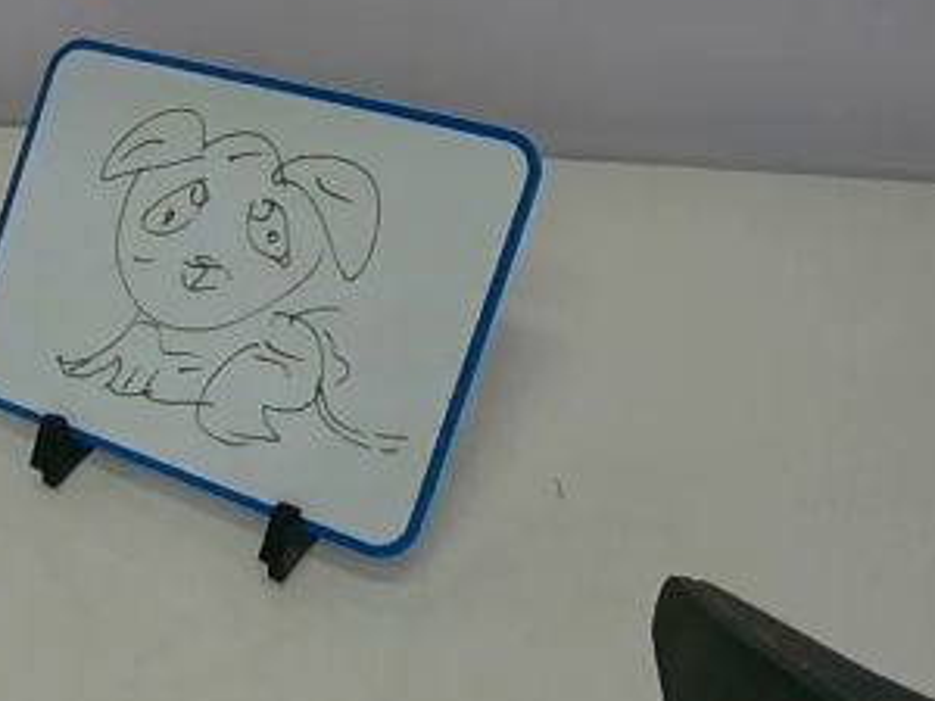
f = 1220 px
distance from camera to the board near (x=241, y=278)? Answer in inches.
about 24.5 in
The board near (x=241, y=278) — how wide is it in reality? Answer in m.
about 0.206 m
